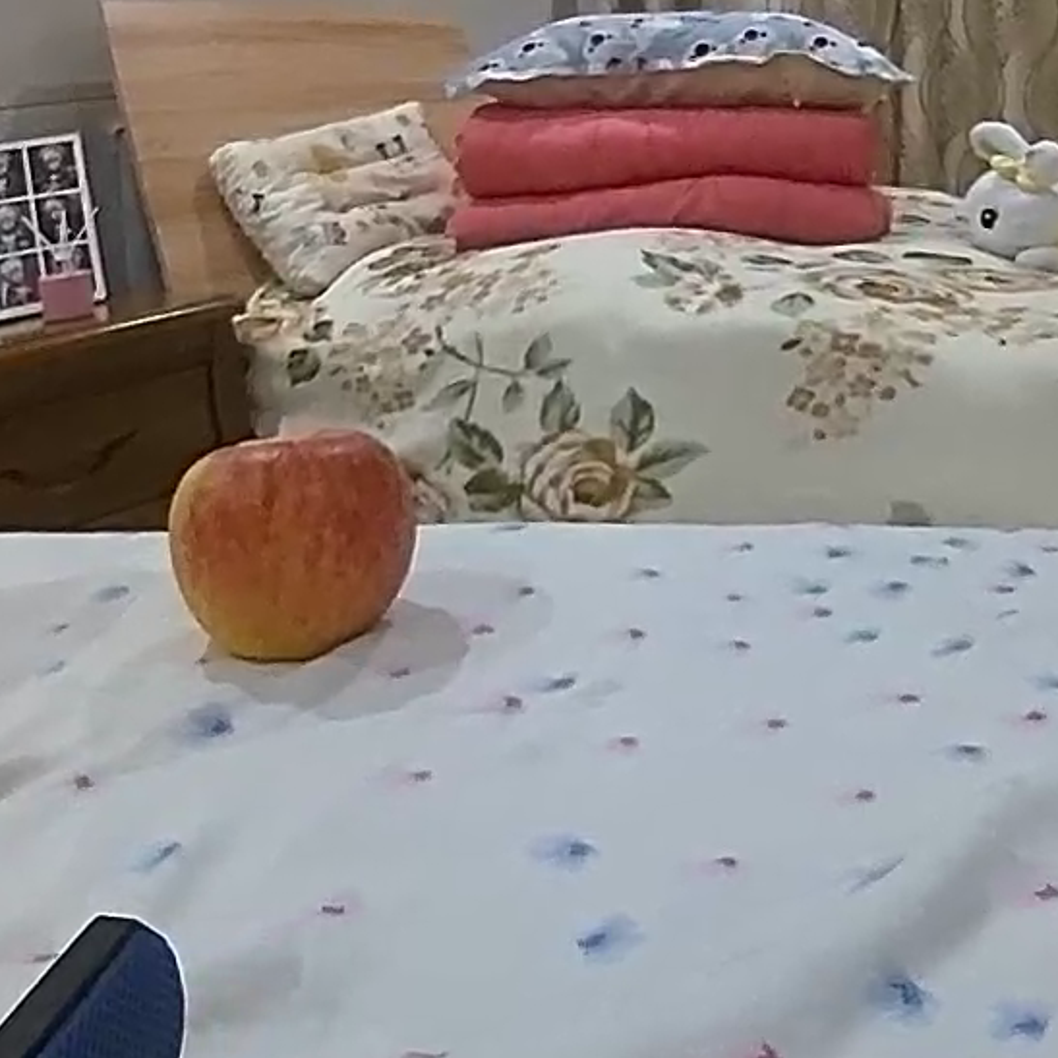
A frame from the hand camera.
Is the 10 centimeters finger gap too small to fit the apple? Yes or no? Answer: no
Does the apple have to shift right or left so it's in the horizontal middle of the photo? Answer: right
